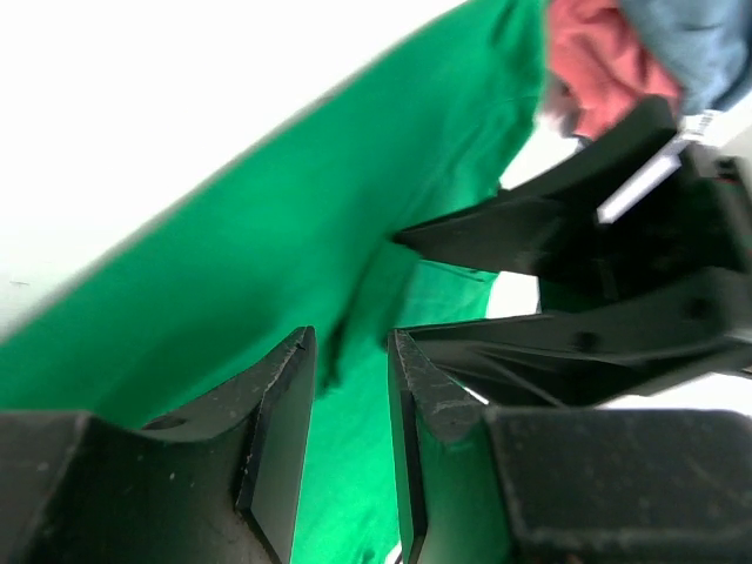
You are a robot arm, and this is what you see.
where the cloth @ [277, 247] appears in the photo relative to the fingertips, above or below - Above.
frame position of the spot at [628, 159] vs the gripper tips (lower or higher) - Higher.
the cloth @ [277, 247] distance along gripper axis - 0.023 m.
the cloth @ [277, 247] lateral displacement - Left 0.024 m.
